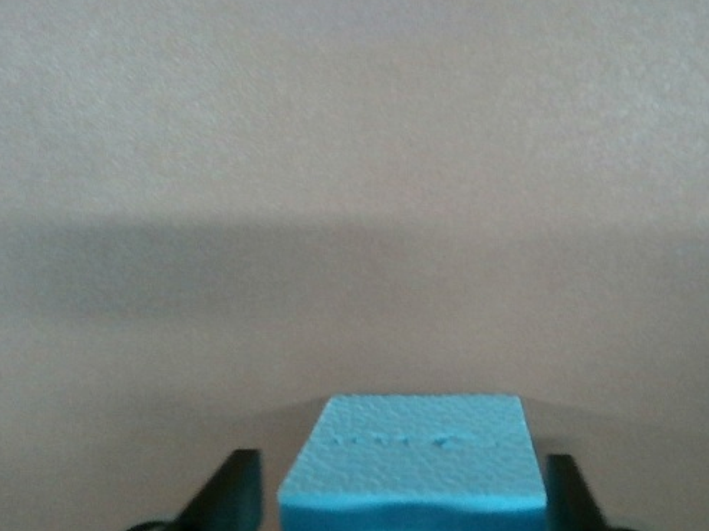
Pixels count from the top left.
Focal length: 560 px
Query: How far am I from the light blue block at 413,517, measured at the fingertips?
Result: roughly 44 mm
